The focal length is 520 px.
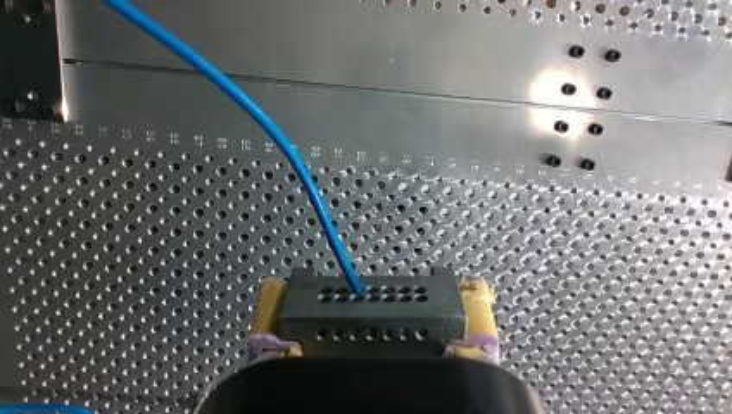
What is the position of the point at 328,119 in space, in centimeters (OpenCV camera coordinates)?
(-3.3, -8.6, 43.9)

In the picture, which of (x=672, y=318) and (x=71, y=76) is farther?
(x=672, y=318)

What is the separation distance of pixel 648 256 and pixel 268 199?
1.153 ft

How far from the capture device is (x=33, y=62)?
0.42 m

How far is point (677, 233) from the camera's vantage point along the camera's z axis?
475 mm

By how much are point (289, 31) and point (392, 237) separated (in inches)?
7.68

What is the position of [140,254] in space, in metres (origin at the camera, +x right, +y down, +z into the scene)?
(-0.206, 0.030, 0.474)

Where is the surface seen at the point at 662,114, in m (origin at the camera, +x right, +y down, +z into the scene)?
(0.248, -0.090, 0.441)

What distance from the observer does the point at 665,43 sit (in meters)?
0.42

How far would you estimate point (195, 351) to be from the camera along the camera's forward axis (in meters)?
0.51

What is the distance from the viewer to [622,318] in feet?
1.64

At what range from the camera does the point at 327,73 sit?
0.43 m

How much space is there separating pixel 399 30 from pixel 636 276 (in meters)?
0.31

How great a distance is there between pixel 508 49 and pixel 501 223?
149 mm

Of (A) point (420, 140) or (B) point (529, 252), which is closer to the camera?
(A) point (420, 140)

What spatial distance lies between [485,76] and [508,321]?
9.07 inches

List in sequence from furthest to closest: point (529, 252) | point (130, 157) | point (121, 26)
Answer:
point (529, 252) → point (130, 157) → point (121, 26)

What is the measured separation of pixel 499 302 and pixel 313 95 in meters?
0.26

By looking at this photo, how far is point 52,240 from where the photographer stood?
0.47 meters

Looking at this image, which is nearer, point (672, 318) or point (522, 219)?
point (522, 219)

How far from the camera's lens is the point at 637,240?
476 millimetres

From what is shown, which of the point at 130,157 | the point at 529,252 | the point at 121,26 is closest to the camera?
the point at 121,26

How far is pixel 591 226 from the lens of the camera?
1.547ft
